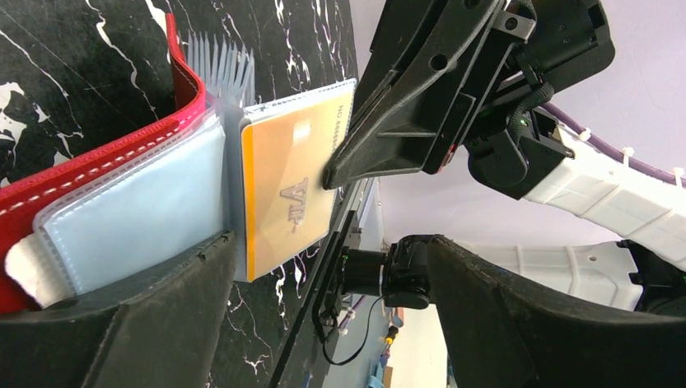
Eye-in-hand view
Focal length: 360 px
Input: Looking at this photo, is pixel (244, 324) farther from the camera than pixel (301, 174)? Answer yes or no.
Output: yes
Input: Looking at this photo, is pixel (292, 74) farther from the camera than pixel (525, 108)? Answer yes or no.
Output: yes
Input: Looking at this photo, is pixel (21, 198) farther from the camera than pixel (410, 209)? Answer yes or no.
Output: no
